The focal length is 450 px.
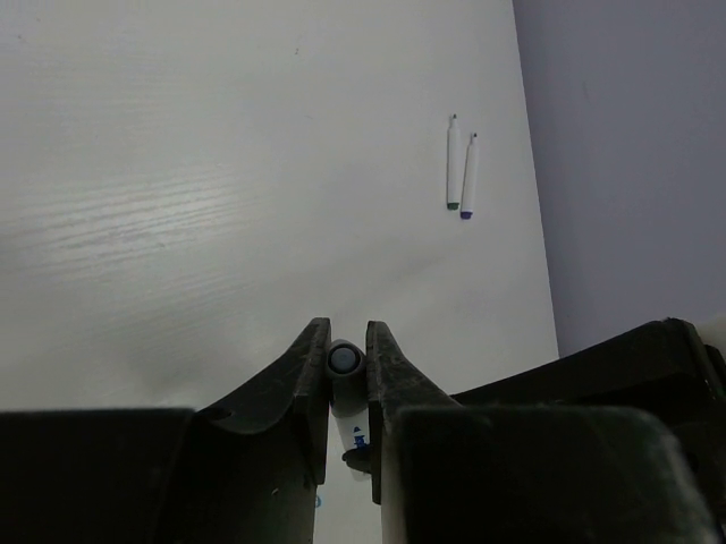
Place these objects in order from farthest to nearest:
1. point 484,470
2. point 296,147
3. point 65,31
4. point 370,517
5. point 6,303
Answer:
point 370,517 > point 296,147 > point 65,31 > point 6,303 > point 484,470

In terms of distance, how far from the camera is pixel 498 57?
602mm

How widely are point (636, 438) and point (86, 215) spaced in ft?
0.868

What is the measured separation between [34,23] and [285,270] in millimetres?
193

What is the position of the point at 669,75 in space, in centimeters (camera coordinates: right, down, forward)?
(40.6, -27.2, 58.7)

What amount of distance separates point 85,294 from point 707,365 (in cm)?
27.3

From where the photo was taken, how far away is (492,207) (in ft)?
1.880

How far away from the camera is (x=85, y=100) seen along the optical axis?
23.3 cm

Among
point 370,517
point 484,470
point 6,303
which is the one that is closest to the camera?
point 484,470

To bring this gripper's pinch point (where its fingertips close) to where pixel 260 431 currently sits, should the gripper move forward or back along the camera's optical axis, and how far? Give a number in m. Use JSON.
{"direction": "back", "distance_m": 0.095}

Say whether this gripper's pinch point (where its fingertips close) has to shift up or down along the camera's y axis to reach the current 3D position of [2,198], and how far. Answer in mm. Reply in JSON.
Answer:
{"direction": "up", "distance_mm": 54}

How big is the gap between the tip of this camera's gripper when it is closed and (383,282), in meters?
0.261

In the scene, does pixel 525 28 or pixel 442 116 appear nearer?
pixel 442 116

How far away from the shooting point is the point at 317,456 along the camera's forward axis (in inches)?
3.94

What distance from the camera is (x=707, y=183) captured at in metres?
0.593

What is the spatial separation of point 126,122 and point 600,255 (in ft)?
2.249

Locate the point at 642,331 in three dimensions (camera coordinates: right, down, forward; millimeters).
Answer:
(94, 18, 150)

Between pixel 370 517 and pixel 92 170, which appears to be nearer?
pixel 92 170

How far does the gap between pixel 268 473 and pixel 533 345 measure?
2.181 ft

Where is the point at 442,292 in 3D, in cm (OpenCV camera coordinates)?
(8.3, 1.6, 48.0)

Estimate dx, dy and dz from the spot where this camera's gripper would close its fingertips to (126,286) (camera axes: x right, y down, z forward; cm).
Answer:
(-12.8, -1.2, 9.6)

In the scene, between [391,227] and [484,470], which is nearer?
[484,470]

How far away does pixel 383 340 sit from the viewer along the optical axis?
4.63 inches

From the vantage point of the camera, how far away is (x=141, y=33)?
255 millimetres

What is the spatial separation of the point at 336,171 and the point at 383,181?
0.061 m

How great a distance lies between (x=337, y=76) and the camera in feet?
1.226

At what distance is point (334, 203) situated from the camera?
0.366 meters
